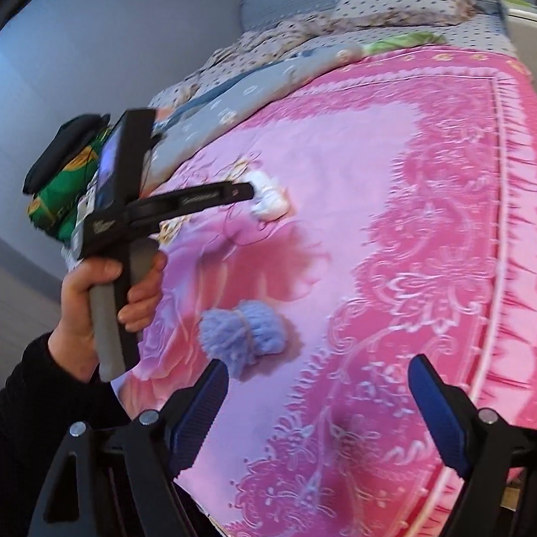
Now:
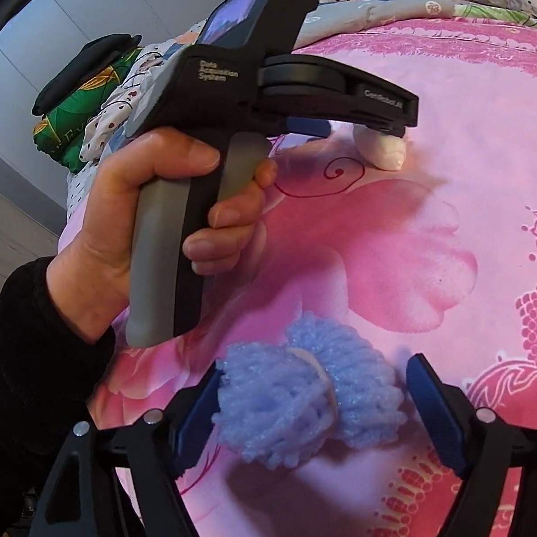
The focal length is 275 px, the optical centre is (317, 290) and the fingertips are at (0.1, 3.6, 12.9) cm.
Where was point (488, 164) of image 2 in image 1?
[353, 193]
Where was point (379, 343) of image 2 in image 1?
[279, 308]
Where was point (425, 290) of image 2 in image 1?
[302, 277]
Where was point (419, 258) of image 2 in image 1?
[300, 263]
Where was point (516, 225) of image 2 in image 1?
[358, 228]
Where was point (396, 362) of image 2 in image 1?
[290, 315]
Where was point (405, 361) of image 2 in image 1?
[294, 314]
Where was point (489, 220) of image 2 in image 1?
[342, 231]
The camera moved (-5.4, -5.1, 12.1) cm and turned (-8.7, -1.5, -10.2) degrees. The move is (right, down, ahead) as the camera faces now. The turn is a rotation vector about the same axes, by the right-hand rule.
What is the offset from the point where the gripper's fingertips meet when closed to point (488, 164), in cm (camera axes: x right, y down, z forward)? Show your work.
In image 1: (353, 193)
Lens distortion: too large to triangulate
Estimated depth: about 15.3 cm
Right of the camera: about 12.2 cm
Down from the camera: about -9.0 cm
Offset = (right, down, depth) - fingertips = (12.2, -9.0, 15.3) - (0.1, 3.6, 12.9) = (12.1, -12.6, 2.4) cm
Between the fingers? no
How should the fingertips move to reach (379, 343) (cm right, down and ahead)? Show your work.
In image 1: (279, 308)
Lens distortion: small
Without the rotation = (279, 308) rotated by (8.7, 1.5, 10.2) degrees = (287, 260)
Disparity in x = 287 - 379 = -92 px
Pixels from centre = 287 - 317 = -30 px
Depth = (focal length * move right - pixels from centre * move ahead) / disparity = (275 * (-5.4) - (-30) * 12.1) / (-92) = (-1485 - (-363)) / (-92) = -1122 / (-92) = 12.2 cm
Right of the camera = (x - centre x) * depth / focal length = (379 - 317) * 12.2 / 275 = 2.8 cm
Down from the camera = (y - centre y) * depth / focal length = (343 - 290) * 12.2 / 275 = 2.4 cm
Offset = (right, down, depth) - fingertips = (2.8, 2.4, 12.2) - (0.1, 3.6, 12.9) = (2.7, -1.2, -0.7) cm
Between the fingers? maybe
